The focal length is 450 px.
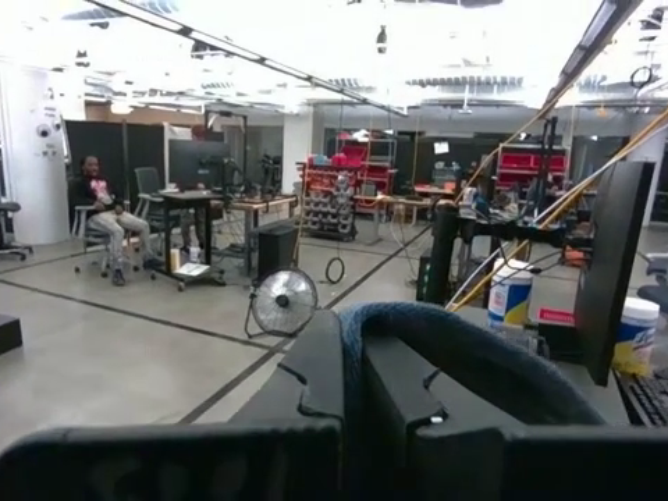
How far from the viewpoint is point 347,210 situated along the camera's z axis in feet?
19.75

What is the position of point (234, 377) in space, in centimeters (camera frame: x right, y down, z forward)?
(-65.5, 83.4, 291.1)

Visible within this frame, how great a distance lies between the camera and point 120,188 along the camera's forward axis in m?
4.92

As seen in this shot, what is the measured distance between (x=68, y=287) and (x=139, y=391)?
2.23 m

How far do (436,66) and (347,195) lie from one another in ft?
6.09

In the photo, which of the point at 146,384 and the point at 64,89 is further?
the point at 64,89

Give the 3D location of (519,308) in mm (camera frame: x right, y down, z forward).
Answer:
(515, 161, 1279)

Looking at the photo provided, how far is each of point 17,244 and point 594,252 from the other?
6104mm

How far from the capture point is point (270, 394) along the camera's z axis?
0.07 m

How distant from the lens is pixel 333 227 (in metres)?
6.08

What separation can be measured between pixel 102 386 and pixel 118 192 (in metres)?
2.84

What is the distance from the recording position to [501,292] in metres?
1.29

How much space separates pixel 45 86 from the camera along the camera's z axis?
5200 millimetres

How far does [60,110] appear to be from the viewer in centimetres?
532.9

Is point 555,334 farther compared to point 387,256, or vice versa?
point 387,256

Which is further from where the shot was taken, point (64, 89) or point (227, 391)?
point (64, 89)

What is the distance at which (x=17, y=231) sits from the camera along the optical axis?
521.5 cm
